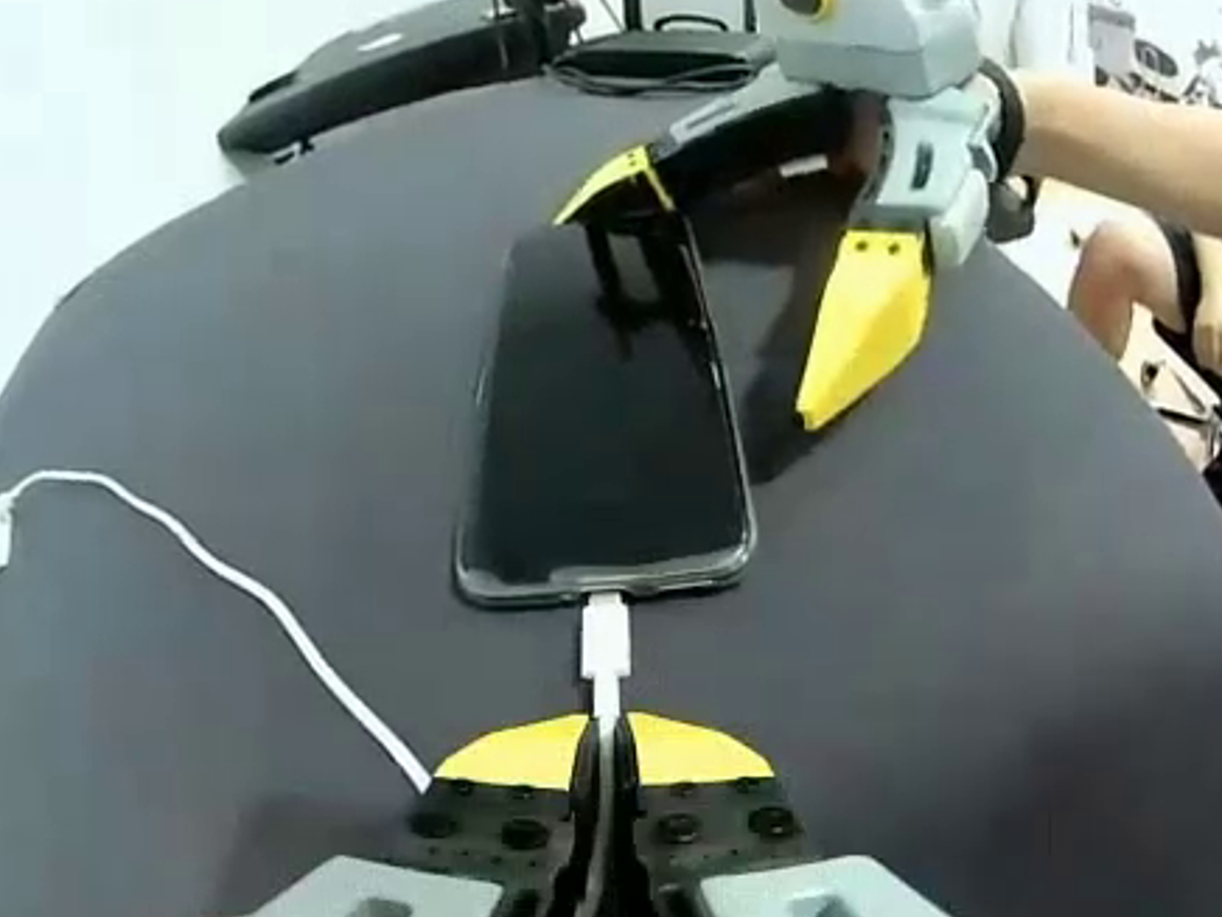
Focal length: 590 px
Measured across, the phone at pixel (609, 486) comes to 3 inches.
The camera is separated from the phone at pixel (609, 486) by 6 inches.
